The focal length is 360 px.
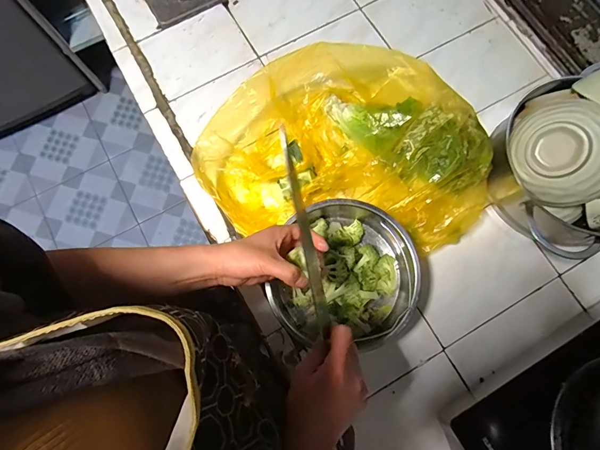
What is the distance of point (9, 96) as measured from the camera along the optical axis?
1.224m

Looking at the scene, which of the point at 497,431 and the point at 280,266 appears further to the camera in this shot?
the point at 497,431

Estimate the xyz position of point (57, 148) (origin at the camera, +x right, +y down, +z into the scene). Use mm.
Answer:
(-921, -292, 1379)

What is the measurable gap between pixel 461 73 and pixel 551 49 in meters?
0.158

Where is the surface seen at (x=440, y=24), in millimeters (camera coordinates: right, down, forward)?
(266, -380, 688)

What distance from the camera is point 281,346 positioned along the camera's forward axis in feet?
1.809

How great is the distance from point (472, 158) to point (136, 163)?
4.022ft

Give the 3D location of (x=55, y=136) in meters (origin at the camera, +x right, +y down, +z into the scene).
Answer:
(-0.942, -0.339, 1.395)

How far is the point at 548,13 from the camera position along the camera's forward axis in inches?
24.71

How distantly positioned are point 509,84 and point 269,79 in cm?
43.1

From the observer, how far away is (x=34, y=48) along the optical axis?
1.155 m

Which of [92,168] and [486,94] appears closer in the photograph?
[486,94]

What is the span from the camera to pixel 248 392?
300 mm

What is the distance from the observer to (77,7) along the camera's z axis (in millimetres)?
1151

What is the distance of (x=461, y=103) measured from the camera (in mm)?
537

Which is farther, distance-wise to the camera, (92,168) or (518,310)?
(92,168)

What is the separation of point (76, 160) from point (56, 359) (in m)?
1.409

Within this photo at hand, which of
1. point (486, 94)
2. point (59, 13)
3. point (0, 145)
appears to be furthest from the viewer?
point (0, 145)

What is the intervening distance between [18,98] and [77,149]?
0.235 meters

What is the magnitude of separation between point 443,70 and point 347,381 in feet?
1.897

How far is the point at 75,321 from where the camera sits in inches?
7.61

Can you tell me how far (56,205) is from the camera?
1.349 m

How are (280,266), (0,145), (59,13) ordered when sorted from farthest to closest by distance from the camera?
(0,145) → (59,13) → (280,266)
